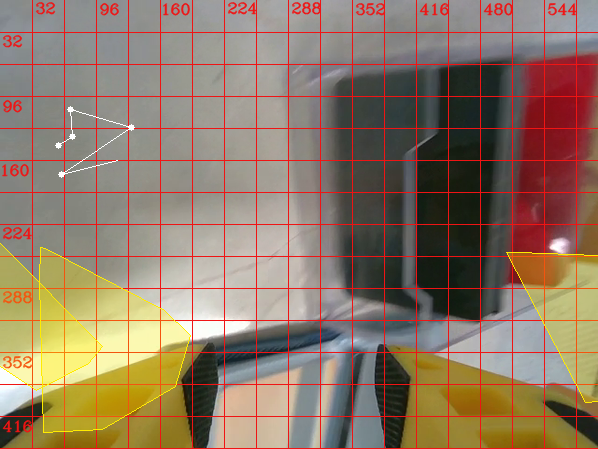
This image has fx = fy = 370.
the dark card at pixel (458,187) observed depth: 119 millimeters.
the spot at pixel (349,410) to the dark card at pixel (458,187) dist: 118 millimeters.
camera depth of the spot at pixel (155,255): 116 millimeters.
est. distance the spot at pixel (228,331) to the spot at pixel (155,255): 42 millimeters.
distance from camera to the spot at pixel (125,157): 105 millimeters.
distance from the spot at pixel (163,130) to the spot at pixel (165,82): 14 millimeters.
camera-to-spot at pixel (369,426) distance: 187 millimeters.
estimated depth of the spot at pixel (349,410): 175 millimeters.
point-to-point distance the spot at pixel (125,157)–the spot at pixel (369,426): 171 millimeters.
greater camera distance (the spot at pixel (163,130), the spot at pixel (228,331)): The spot at pixel (228,331).
